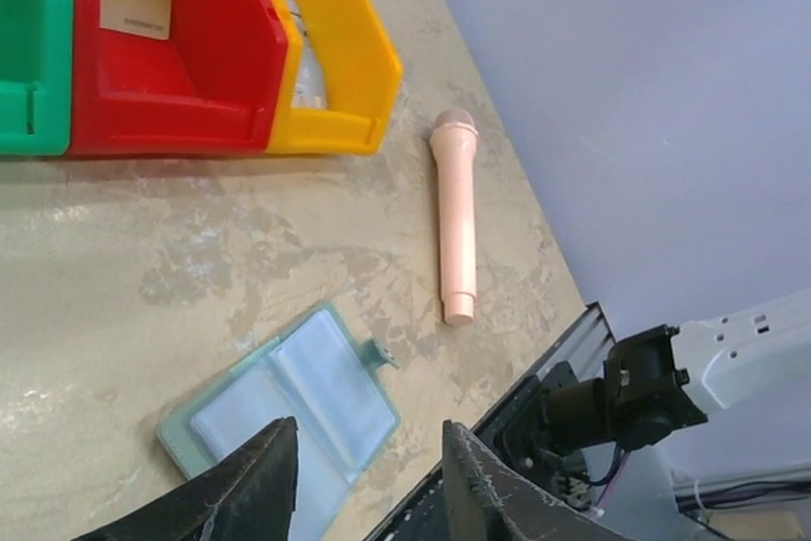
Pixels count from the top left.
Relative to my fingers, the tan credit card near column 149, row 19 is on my left.
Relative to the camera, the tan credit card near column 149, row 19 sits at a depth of 328 mm.
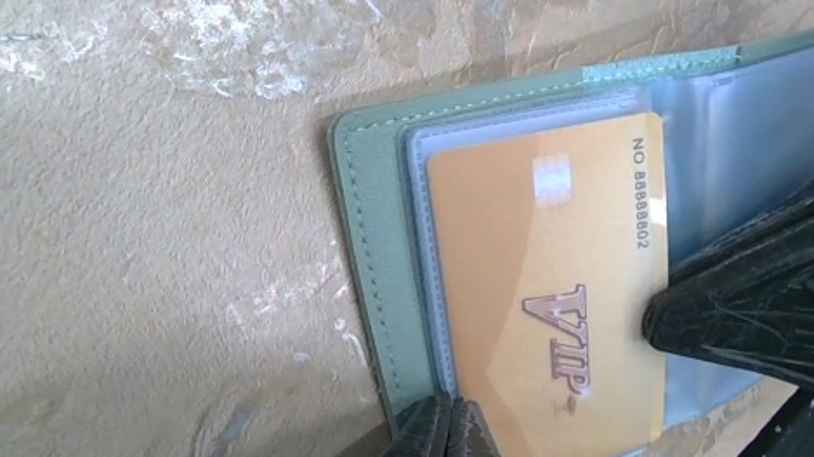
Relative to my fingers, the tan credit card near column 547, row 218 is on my right.
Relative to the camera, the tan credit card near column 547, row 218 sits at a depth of 143 mm.
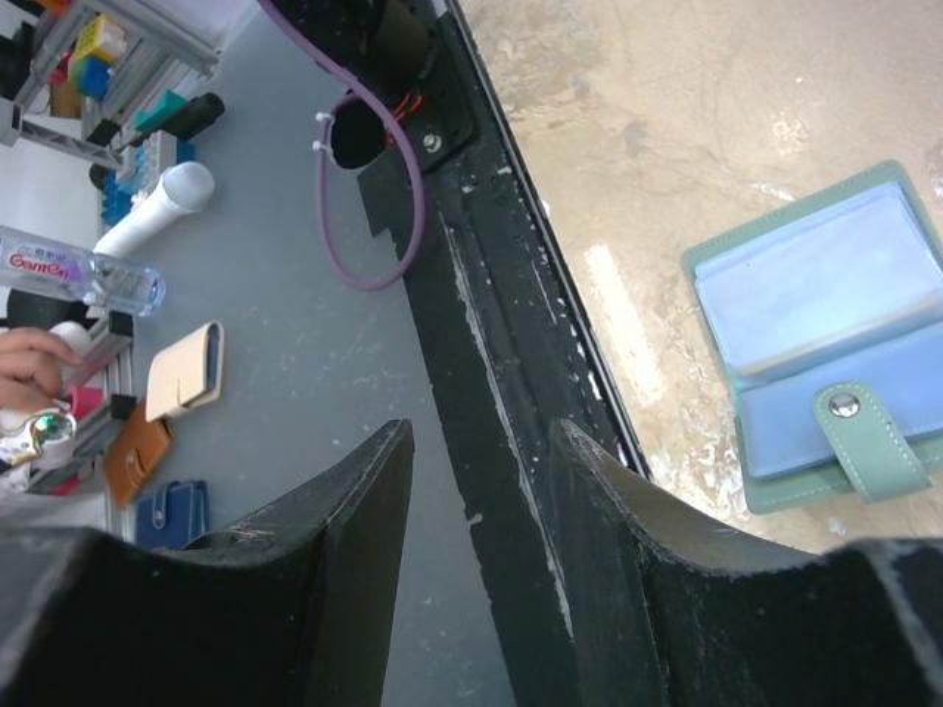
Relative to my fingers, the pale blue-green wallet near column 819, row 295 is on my right.
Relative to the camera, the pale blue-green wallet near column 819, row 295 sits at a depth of 266 mm.
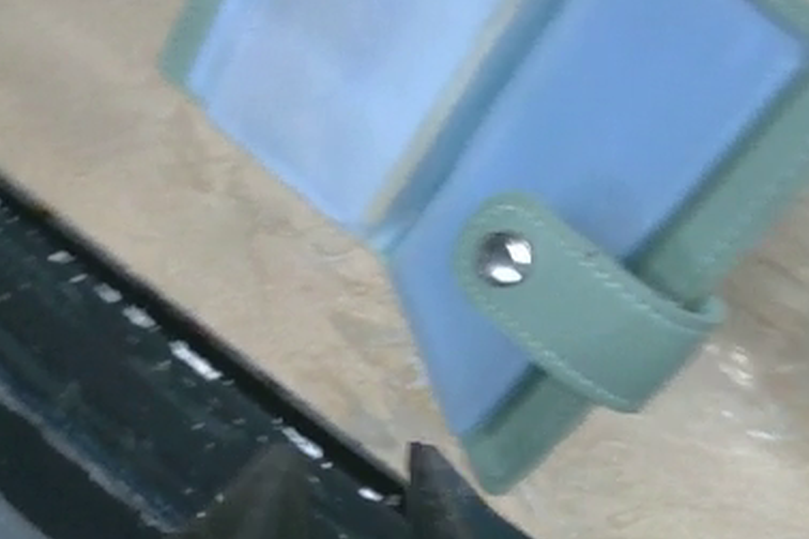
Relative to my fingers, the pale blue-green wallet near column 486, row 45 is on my right.
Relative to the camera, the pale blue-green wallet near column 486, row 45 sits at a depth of 180 mm.
